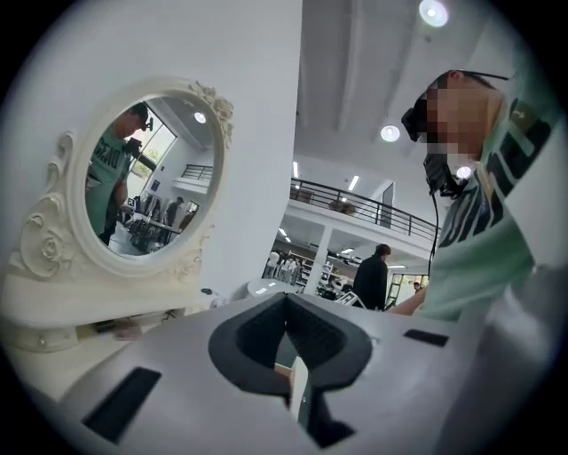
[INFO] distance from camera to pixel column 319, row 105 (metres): 3.733
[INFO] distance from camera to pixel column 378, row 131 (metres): 3.612
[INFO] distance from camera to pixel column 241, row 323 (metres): 0.063
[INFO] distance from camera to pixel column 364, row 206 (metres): 4.128
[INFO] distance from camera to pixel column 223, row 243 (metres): 0.752
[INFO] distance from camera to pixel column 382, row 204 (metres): 3.857
